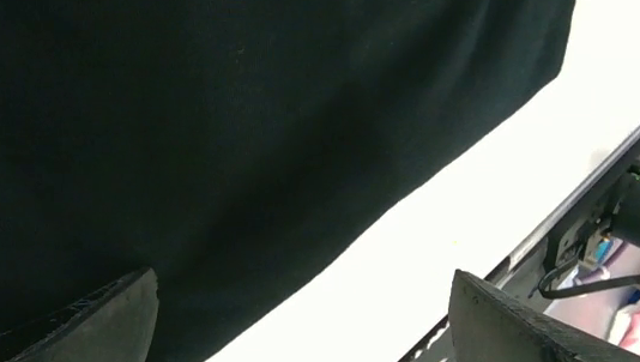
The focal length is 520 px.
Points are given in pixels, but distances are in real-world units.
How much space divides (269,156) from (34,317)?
0.073 m

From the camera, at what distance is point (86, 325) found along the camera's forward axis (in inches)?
3.82

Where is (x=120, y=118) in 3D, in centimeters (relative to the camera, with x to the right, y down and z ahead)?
(-4.4, -1.4, 11.3)

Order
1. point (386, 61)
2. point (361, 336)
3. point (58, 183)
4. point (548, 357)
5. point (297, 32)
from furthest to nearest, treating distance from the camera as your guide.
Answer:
1. point (361, 336)
2. point (386, 61)
3. point (297, 32)
4. point (58, 183)
5. point (548, 357)

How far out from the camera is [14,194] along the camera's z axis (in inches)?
4.10

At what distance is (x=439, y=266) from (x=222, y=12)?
204 millimetres

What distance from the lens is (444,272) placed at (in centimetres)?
29.1

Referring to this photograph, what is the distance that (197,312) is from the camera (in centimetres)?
15.2

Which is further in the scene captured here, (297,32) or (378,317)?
(378,317)

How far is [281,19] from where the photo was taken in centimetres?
13.2

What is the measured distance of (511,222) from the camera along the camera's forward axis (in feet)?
1.070

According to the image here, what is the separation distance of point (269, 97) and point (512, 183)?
0.209 m

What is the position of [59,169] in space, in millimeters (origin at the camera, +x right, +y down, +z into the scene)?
(-56, -2, 109)

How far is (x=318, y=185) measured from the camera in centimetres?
16.6

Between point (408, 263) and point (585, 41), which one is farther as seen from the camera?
point (585, 41)

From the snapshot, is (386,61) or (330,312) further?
(330,312)

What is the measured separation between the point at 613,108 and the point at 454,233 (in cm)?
17.5

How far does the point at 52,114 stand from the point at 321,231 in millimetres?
93

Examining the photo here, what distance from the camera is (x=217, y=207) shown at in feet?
0.471

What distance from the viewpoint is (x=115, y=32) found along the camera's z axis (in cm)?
10.5

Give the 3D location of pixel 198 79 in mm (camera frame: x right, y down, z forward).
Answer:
(-29, -24, 122)

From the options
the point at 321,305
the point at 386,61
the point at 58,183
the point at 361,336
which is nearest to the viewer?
the point at 58,183

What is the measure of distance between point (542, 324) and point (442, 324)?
0.759ft
